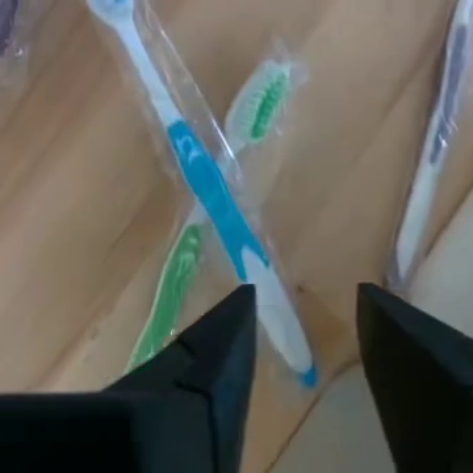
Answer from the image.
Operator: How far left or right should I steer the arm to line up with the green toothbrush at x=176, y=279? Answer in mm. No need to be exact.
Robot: 47 millimetres to the left.
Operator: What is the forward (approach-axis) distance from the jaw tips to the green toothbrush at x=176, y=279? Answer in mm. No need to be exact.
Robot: About 47 millimetres.
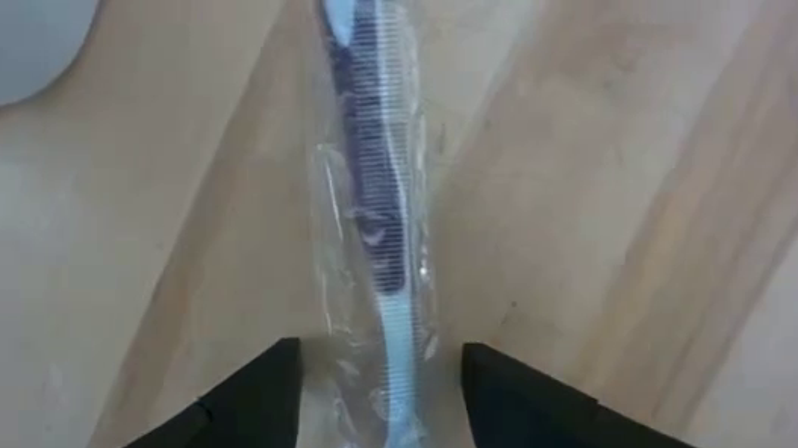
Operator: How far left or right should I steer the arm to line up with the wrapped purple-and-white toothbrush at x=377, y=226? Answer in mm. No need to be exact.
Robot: 2 millimetres to the left.
